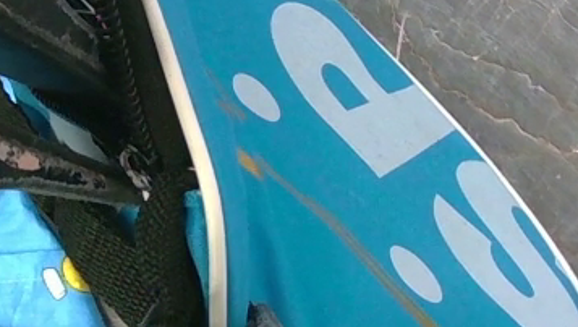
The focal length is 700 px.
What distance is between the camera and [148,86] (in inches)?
5.08

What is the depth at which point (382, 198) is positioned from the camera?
21.9 centimetres

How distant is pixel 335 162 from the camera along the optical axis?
0.213 m

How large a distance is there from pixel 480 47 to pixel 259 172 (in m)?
0.206

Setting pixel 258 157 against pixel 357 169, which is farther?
pixel 357 169

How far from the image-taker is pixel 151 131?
5.10 inches

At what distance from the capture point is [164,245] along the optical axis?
130 millimetres

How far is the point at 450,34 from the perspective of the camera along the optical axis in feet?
1.142

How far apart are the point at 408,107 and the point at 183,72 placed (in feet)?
0.560

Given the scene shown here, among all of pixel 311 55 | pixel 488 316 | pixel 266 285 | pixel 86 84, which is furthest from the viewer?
pixel 311 55

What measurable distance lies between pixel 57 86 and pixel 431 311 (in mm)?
120

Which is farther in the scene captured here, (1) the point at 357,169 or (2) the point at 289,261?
(1) the point at 357,169

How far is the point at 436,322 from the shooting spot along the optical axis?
0.637 feet

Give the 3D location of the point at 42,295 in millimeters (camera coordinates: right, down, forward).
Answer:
(-119, 63, 324)

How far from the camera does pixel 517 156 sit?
0.340 meters

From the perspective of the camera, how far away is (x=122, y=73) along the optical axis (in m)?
0.128

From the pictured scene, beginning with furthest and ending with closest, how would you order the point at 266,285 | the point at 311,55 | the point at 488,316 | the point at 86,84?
the point at 311,55
the point at 488,316
the point at 266,285
the point at 86,84

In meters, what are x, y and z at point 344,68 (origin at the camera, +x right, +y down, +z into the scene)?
(0.019, -0.034, 0.267)

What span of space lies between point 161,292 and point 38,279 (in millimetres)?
215

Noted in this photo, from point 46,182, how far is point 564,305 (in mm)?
210

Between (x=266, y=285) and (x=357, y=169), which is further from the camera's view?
(x=357, y=169)

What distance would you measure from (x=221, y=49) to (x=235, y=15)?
0.92 inches

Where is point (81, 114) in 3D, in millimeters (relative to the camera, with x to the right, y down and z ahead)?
(-41, -10, 137)
